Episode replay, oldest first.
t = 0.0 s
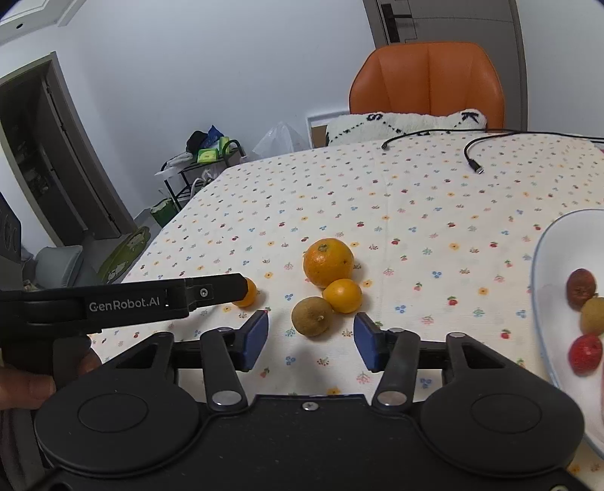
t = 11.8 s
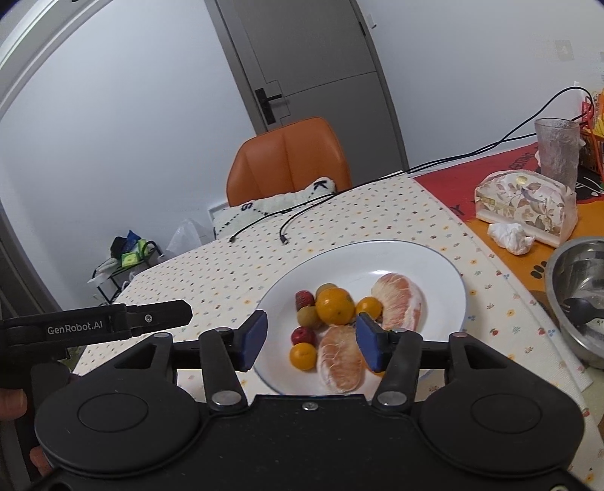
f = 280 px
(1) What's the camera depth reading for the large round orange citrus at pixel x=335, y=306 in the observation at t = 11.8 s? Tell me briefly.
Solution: About 25.8 centimeters.
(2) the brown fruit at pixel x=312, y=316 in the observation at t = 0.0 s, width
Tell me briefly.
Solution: 2.8 centimeters or so.
